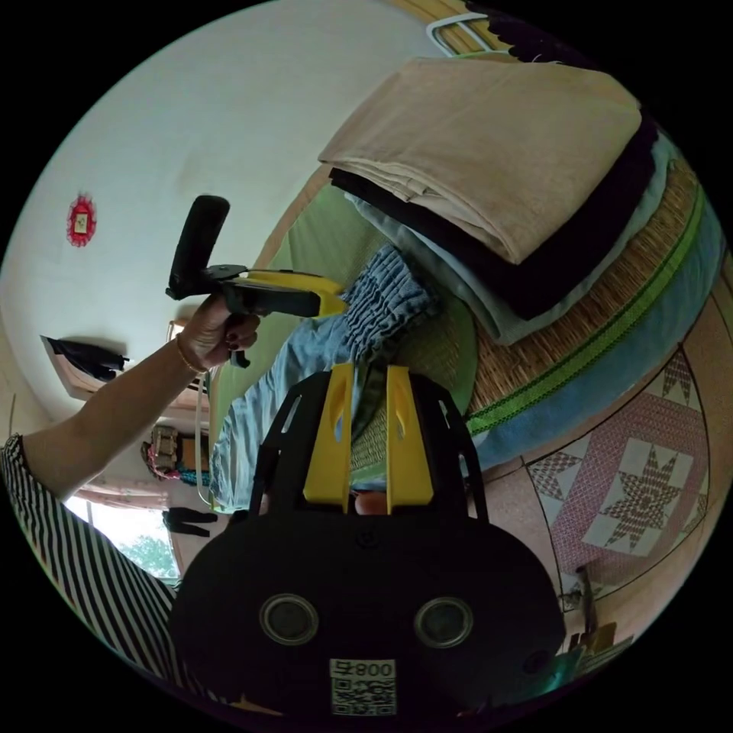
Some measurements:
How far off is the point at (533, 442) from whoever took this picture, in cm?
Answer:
15.8 cm
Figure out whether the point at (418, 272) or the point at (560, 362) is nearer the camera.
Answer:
The point at (560, 362)
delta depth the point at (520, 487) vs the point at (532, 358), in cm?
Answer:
43.9 cm
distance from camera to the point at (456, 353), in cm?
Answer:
18.6 cm
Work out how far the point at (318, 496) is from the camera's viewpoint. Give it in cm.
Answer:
6.0 cm
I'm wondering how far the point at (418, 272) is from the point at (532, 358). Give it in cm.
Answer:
15.7 cm
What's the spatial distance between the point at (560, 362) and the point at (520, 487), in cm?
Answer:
72.1 cm
